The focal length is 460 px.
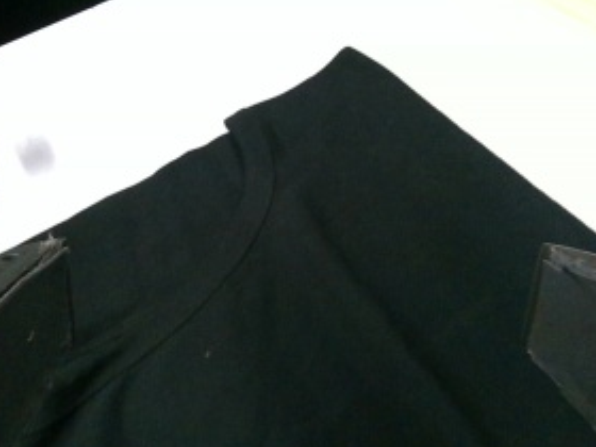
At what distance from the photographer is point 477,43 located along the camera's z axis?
321 mm

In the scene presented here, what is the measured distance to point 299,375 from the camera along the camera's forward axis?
20.5 centimetres

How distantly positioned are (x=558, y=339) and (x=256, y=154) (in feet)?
0.693

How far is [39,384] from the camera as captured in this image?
0.075m

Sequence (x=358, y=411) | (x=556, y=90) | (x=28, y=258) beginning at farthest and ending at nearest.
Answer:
(x=556, y=90), (x=358, y=411), (x=28, y=258)

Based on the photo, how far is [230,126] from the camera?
293 millimetres

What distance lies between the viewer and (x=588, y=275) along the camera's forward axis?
8.0 centimetres

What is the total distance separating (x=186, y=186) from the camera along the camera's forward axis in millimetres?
269

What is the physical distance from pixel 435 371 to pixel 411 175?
0.344 ft

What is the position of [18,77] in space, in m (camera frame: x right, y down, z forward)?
(-0.221, -0.115, 0.342)

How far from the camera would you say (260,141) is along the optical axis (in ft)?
0.920

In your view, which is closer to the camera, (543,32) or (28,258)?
(28,258)

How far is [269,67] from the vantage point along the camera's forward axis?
325 mm

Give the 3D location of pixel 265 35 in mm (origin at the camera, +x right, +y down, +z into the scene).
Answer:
(-25, -142, 345)

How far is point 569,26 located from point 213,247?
1.016 feet

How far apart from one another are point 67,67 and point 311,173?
226 millimetres

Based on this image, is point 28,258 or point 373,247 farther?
point 373,247

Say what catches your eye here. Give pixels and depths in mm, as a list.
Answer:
- curved neckline [252,213]: 254 mm
- shirt [354,284]: 227 mm
